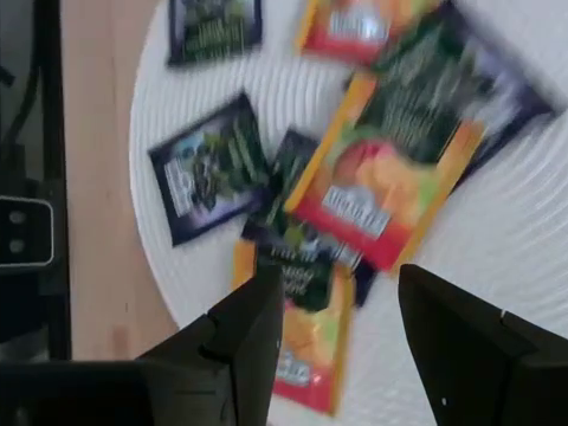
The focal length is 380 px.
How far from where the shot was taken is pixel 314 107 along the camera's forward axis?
0.20m

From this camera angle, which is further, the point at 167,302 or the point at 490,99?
the point at 167,302

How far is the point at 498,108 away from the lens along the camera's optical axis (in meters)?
0.16

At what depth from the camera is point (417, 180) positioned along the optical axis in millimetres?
169

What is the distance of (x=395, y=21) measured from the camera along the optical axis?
18.8cm

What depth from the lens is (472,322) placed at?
6.7 cm

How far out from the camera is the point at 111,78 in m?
0.27

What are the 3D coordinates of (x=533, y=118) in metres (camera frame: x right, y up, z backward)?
(0.108, 0.041, -0.158)

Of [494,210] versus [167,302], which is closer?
[494,210]

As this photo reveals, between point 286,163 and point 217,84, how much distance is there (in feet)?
0.24

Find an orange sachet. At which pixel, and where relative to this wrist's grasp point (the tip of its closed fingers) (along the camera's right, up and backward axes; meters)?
(381, 188), offset (0.028, 0.030, -0.067)

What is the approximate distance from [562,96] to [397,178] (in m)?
0.08

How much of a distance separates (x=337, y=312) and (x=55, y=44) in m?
0.29

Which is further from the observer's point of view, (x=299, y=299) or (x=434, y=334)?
(x=299, y=299)

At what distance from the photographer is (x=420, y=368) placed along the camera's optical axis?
8.9cm

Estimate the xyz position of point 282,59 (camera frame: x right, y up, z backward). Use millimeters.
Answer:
(-1, 86, -216)

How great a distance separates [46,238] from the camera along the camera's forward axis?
26.1cm
